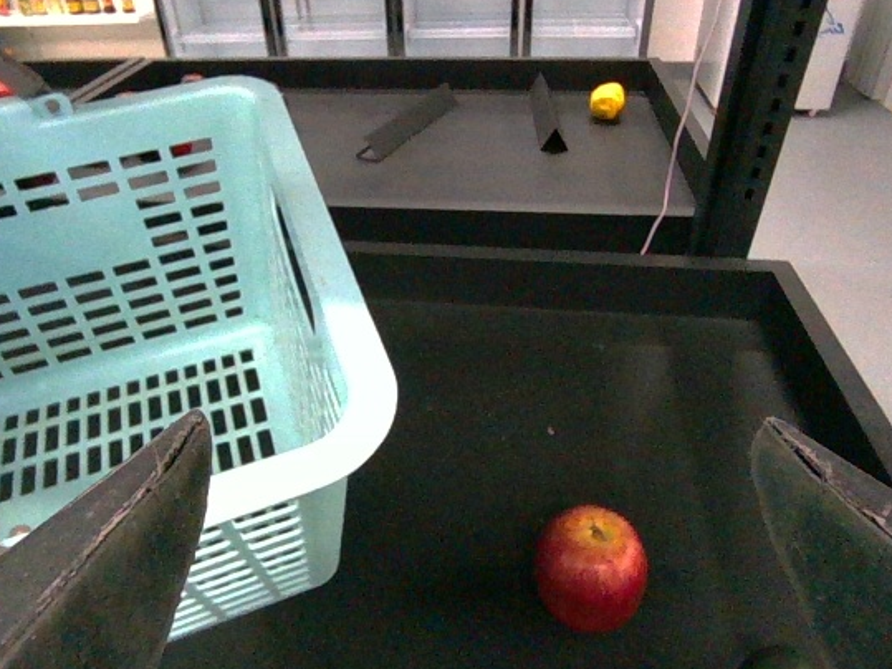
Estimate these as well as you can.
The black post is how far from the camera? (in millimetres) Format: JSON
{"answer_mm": 666}
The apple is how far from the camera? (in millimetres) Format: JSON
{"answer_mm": 453}
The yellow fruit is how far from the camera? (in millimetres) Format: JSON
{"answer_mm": 1281}
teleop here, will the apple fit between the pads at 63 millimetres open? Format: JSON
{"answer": false}
